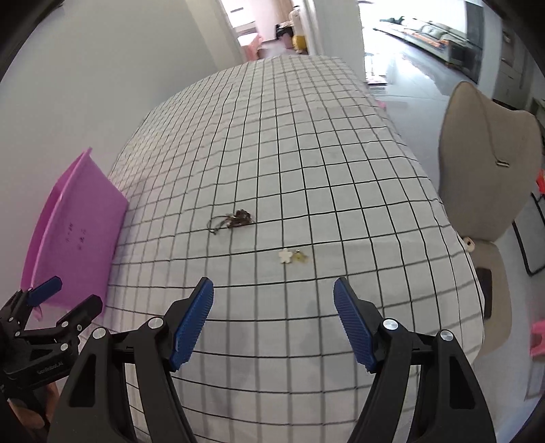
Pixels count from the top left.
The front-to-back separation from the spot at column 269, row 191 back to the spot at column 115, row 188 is 5.5 cm.
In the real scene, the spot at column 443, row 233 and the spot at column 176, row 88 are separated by 143.6 cm, point to point.
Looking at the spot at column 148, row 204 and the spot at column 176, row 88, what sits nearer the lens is the spot at column 148, row 204.
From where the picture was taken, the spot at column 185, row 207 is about 36.4 cm away.
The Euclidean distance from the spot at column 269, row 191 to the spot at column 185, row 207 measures 16.1 cm.
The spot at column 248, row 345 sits 23.1 cm from the camera.
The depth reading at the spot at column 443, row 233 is 22.8 cm.
